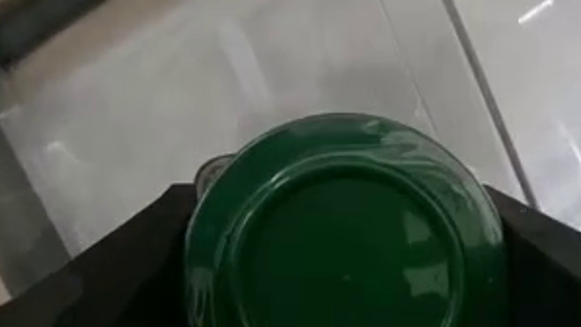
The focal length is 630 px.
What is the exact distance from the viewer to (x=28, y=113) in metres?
0.276

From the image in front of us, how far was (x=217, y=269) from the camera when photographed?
81mm

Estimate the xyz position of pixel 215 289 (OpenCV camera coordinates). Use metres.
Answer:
(-0.010, 0.016, 0.081)

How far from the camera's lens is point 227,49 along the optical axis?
0.261 m

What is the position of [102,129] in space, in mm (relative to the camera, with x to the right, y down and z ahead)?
(-81, -15, 271)

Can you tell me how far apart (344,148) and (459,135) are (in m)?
0.178

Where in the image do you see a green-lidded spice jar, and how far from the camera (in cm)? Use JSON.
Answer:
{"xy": [346, 255], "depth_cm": 8.0}

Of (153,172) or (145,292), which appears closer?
(145,292)

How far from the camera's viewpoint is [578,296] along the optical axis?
0.238 feet

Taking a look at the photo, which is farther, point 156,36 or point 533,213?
point 156,36

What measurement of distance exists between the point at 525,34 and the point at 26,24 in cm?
20.9

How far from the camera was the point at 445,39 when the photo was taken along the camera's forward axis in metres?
0.248

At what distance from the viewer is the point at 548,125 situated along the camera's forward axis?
24.3 cm

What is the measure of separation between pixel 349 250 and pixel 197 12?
0.666 feet

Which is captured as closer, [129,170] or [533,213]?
[533,213]

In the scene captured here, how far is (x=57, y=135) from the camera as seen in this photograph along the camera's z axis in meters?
0.274

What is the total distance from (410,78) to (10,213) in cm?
17.9

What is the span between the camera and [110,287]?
0.071 m
